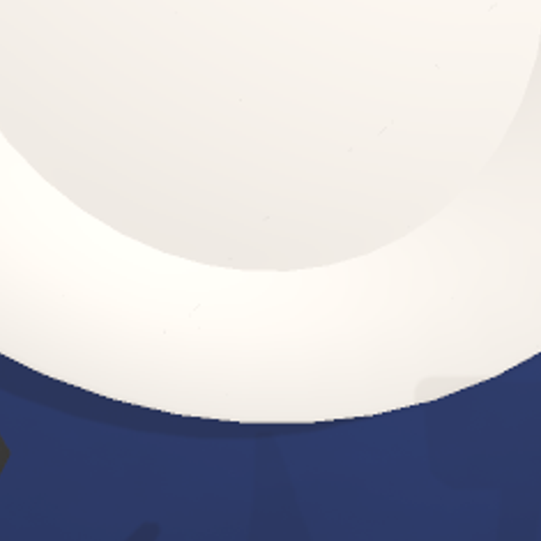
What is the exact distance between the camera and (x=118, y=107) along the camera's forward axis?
0.622ft

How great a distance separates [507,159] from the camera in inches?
7.20

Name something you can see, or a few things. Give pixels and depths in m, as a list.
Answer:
- plate [268,12]: 0.171 m

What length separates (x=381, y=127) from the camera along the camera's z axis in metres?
0.184

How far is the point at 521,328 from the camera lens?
0.661ft

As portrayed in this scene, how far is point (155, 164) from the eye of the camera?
198 mm

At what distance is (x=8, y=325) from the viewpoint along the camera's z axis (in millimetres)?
221

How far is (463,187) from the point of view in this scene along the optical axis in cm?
19.0
